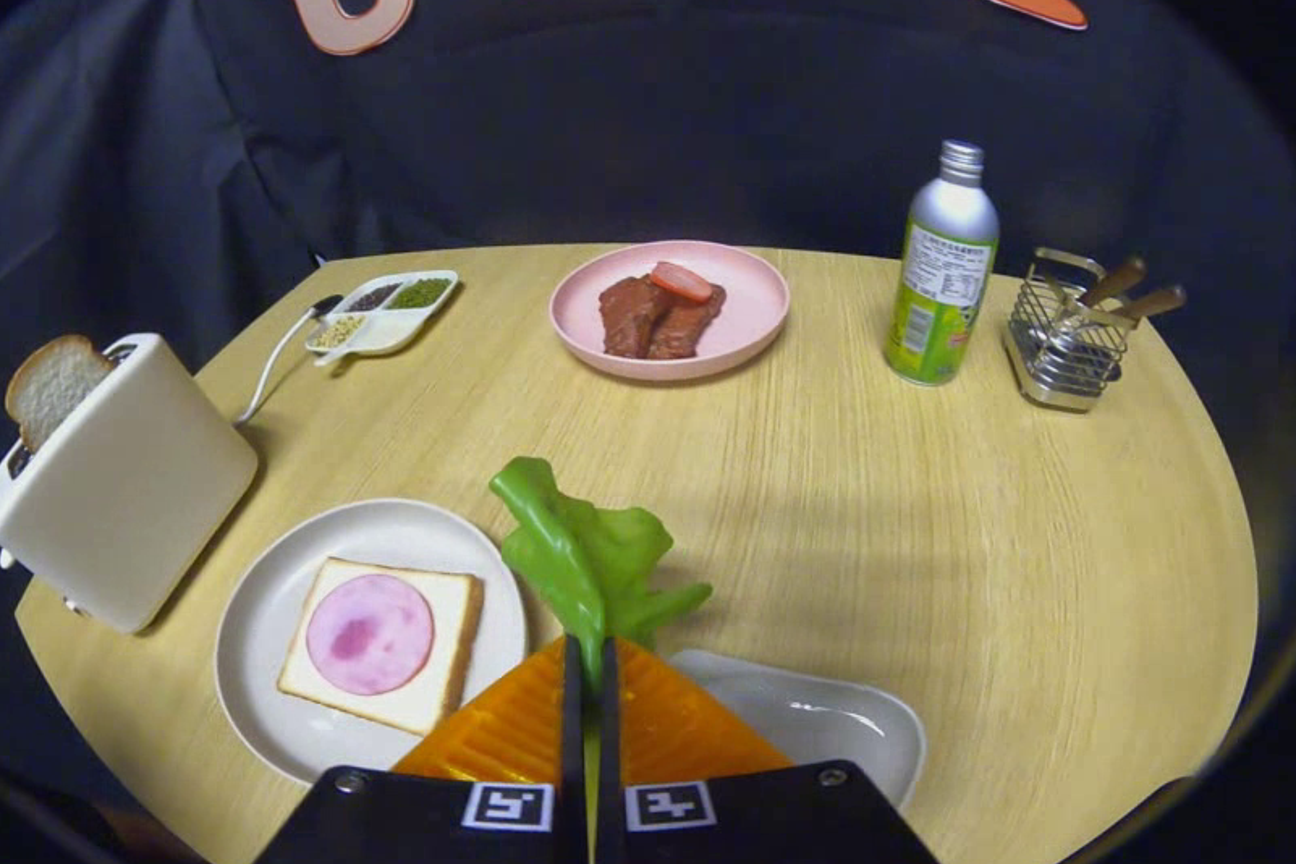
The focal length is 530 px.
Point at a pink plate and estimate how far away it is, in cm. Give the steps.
Position in the image: (575, 306)
Edges: (550, 311), (787, 311)
Apparent size = 787 − 550 = 237 px
Actual size ≈ 20.1 cm
Depth = focal length × actual size / apparent size = 530 × 20.1 / 237 = 44.9 cm
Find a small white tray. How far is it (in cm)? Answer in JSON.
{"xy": [389, 327], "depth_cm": 50.6}
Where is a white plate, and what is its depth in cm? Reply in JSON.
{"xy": [395, 533], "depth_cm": 30.2}
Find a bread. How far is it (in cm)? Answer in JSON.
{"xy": [410, 707], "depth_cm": 20.6}
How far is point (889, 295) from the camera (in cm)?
41.4
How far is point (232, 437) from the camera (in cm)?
35.3
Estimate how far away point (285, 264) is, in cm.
92.6
